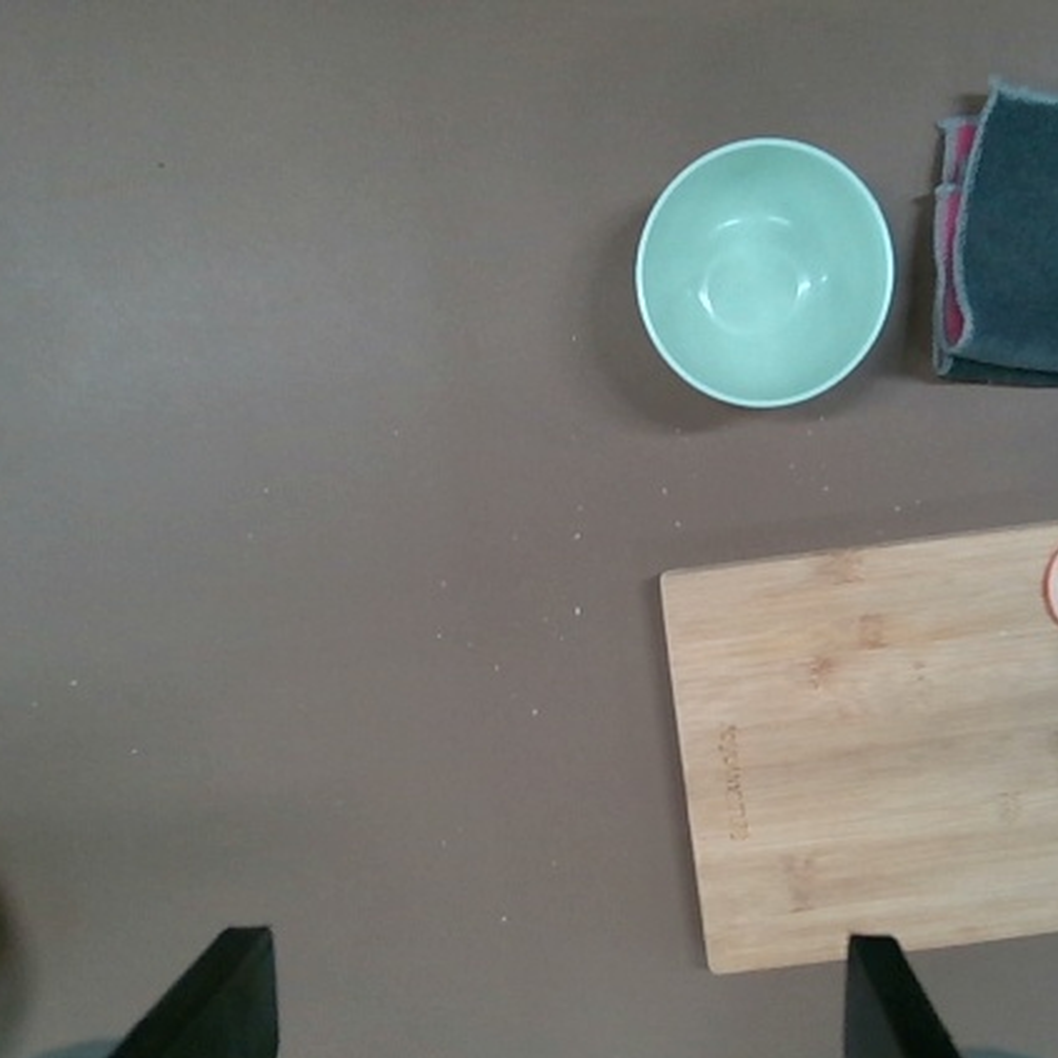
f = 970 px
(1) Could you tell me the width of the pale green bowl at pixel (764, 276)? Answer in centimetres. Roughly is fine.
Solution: The width across the pale green bowl at pixel (764, 276) works out to 12 centimetres.
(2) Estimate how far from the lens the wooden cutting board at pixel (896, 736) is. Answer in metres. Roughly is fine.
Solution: From the lens, the wooden cutting board at pixel (896, 736) is about 0.54 metres away.
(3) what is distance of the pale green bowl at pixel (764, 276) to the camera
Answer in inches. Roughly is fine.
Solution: From the lens, the pale green bowl at pixel (764, 276) is about 19 inches away.
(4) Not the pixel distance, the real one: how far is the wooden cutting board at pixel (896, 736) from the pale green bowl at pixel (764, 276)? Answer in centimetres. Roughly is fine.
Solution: The actual distance between the wooden cutting board at pixel (896, 736) and the pale green bowl at pixel (764, 276) is close to 26 centimetres.
